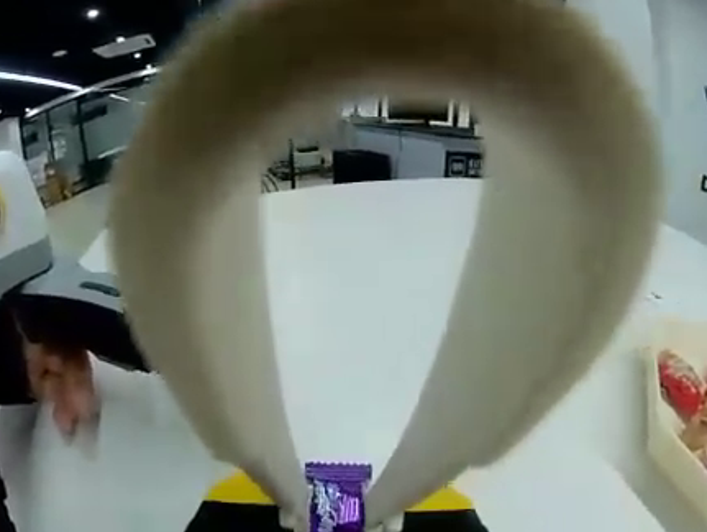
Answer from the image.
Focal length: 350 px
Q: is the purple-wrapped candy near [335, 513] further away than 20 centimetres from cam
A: no
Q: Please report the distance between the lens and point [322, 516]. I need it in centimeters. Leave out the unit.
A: 9.6
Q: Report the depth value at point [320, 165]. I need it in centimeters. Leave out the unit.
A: 373.7
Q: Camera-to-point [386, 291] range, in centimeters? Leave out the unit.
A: 26.6
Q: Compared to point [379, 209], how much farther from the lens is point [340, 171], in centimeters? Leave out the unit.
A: 224.5
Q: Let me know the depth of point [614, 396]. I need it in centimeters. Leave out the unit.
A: 15.9
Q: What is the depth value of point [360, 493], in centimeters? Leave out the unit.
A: 10.6
